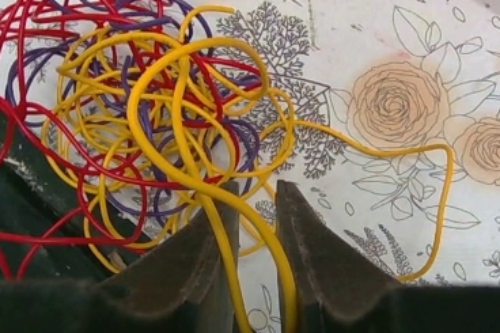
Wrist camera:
Q1. What's the spacing between the jaw tips and the floral cloth at column 411, row 95 (meters)? Tell me briefly.
A1. Estimated at 0.101 m.

